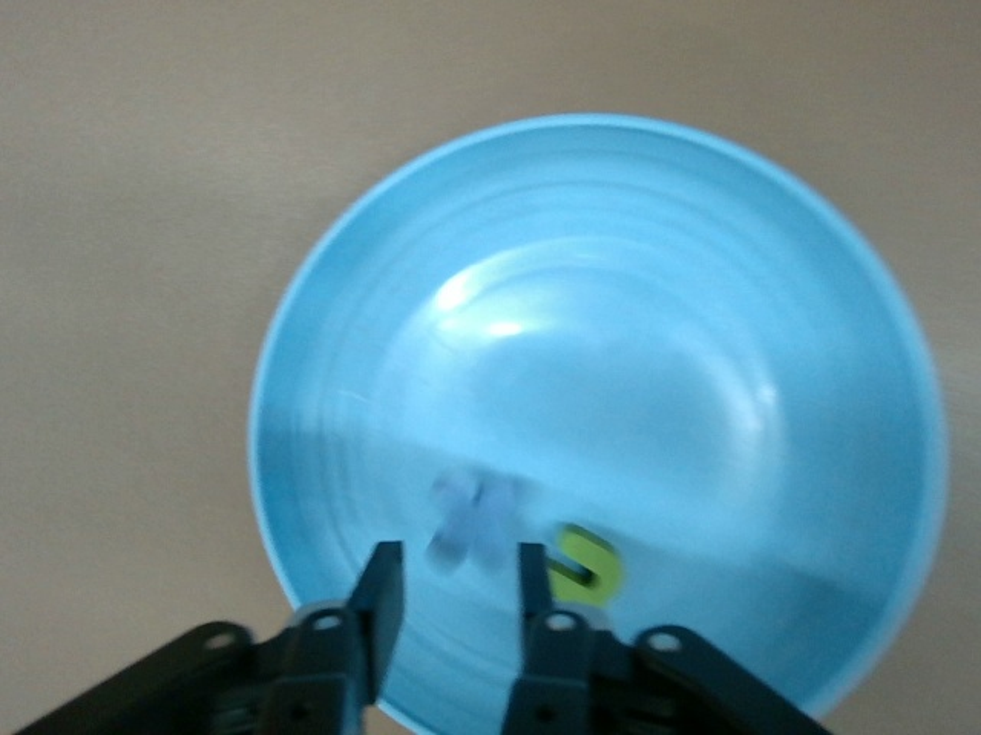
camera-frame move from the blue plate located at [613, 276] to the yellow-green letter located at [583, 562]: 0.9 cm left, 9.3 cm down and 0.6 cm forward
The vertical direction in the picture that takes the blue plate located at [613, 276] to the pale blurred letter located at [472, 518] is down.
